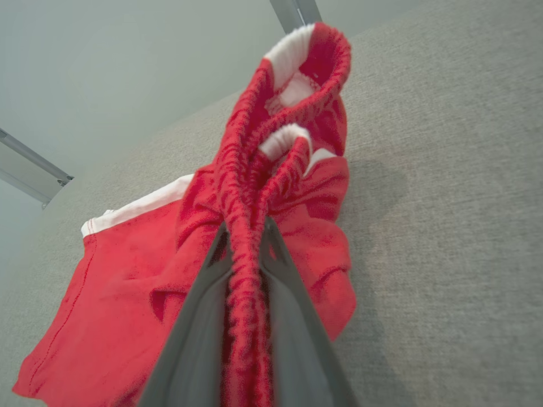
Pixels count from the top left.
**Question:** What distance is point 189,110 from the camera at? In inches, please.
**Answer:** 28.4 inches

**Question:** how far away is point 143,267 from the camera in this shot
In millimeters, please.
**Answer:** 202 millimeters

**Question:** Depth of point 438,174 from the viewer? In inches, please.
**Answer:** 5.9 inches

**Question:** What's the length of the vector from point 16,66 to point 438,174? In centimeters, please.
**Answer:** 93.9 centimeters

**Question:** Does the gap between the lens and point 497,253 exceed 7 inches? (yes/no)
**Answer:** No

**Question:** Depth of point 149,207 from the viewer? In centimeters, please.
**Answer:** 24.3 centimeters

